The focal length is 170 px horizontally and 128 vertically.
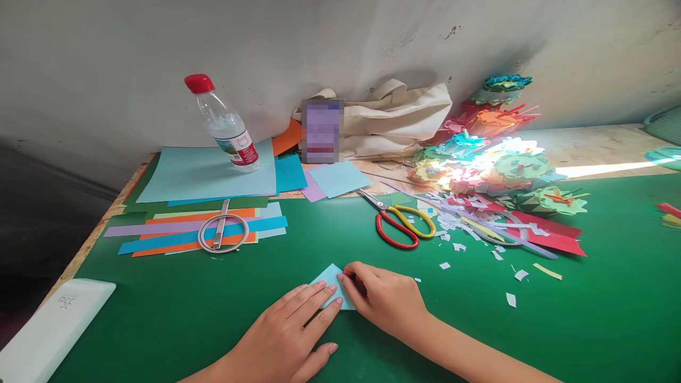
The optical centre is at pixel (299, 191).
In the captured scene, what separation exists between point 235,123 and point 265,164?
14.3 centimetres

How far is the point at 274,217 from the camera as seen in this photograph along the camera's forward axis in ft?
1.069

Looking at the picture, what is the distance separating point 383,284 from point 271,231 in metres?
0.189

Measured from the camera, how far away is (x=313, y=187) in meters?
0.367

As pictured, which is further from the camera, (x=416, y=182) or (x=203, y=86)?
(x=416, y=182)

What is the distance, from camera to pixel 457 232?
29.4cm

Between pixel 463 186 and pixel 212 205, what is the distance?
19.23 inches

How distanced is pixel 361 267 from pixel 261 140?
428 mm

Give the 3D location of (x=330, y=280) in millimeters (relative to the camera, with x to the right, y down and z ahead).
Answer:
(46, 176, 252)

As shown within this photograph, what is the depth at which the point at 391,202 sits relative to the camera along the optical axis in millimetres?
336

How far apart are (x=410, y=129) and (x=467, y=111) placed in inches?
5.57

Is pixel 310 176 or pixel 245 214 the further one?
pixel 310 176

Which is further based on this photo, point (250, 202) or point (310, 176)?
point (310, 176)

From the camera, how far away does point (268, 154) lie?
16.68 inches

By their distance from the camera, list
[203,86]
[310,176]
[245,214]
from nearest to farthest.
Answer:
[203,86] < [245,214] < [310,176]

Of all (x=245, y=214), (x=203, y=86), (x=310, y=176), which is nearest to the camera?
(x=203, y=86)

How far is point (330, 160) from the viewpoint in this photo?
0.415m

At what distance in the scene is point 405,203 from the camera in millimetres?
330

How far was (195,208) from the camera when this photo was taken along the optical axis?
0.343m

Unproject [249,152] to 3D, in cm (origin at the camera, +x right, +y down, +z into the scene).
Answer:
(-10.2, -10.4, 34.3)

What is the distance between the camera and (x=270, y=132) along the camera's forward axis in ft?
1.416

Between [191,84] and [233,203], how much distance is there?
0.827 ft

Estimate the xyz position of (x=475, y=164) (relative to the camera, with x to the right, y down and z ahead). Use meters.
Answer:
(0.339, -0.068, 0.327)
